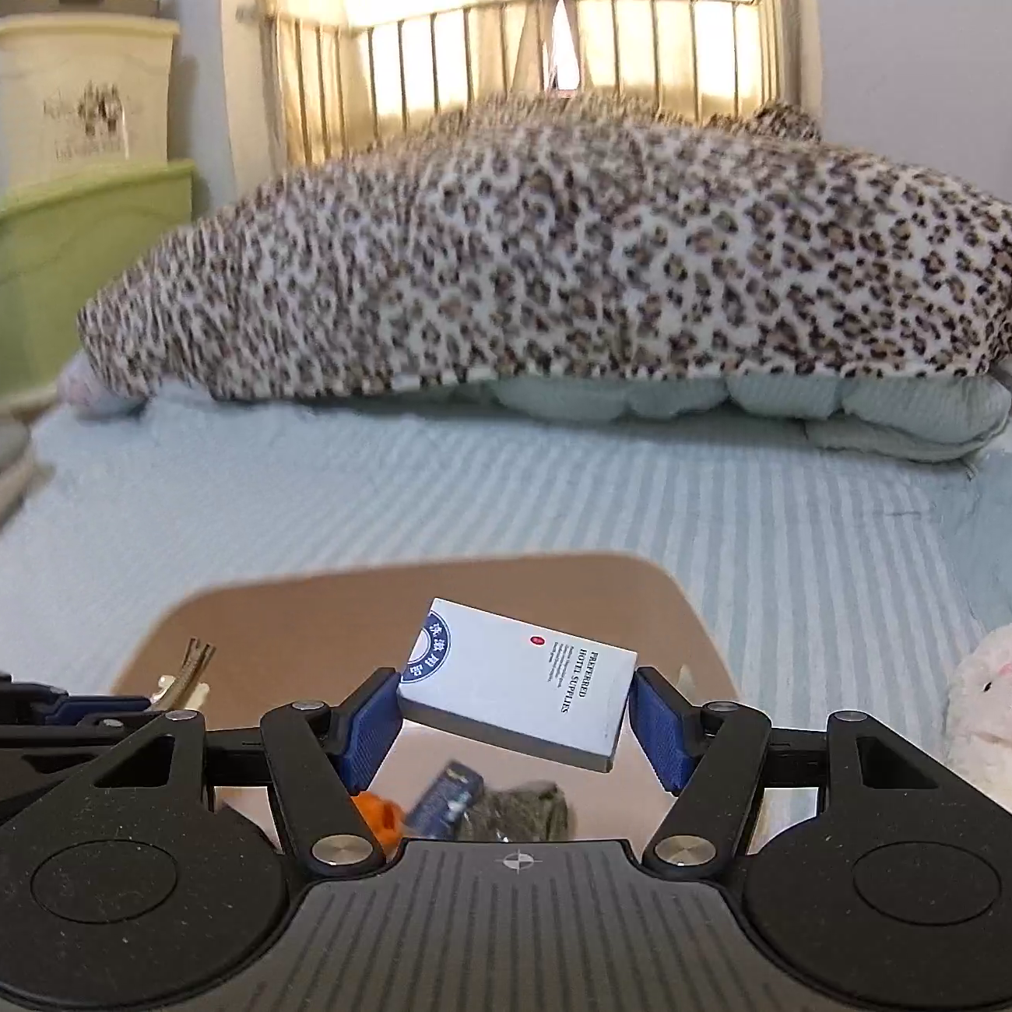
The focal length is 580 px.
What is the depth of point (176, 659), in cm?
29.2
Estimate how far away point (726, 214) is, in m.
0.503
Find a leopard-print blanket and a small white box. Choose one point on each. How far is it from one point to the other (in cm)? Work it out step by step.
Leopard-print blanket: at (557, 237), depth ≈ 56.3 cm
Small white box: at (483, 676), depth ≈ 13.1 cm
Offset in the image plane ≈ 36.6 cm
Depth offset = 56.3 - 13.1 = 43.2 cm
Total distance = √(offset in the image plane² + depth offset²) = √(36.6² + 43.2²) = 56.6 cm
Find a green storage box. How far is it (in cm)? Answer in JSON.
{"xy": [73, 237], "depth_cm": 82.7}
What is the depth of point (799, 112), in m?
0.877
